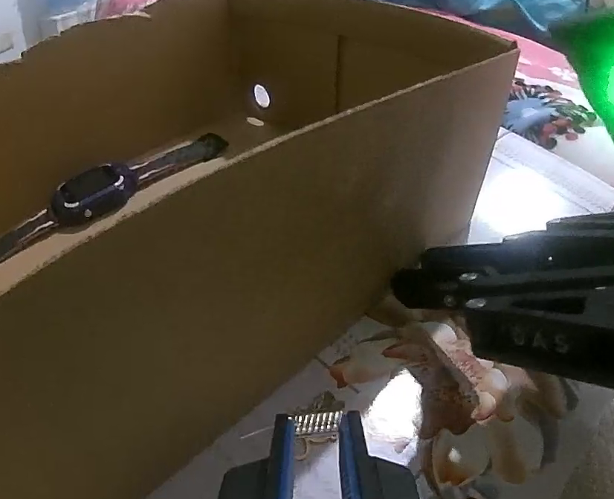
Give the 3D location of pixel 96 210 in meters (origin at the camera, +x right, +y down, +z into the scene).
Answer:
(-0.128, -0.028, 0.259)

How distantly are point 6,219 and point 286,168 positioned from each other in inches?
9.53

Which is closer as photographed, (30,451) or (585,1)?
(30,451)

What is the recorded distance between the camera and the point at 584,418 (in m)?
0.169

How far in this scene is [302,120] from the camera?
1.069 ft

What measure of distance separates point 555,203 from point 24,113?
344mm

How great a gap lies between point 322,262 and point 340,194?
26mm

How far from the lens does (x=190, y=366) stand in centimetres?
12.5

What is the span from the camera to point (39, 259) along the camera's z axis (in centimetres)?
23.7

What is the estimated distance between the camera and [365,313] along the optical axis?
0.210 meters

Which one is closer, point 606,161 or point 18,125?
point 18,125

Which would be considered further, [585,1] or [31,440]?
[585,1]

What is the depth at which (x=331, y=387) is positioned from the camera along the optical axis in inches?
7.24

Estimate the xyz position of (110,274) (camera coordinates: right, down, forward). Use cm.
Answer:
(-4.0, 0.4, 8.7)

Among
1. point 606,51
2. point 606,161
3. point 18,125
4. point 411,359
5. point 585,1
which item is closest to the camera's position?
point 606,51

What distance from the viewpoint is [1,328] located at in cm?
7.1

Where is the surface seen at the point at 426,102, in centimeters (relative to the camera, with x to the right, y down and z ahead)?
(4.0, -5.1, 14.6)

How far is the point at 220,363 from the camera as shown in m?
0.137

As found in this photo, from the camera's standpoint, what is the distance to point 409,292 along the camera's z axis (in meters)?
0.201

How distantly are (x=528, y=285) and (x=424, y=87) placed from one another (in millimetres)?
74

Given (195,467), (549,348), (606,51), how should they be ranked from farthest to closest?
(195,467)
(549,348)
(606,51)

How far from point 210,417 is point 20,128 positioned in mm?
223
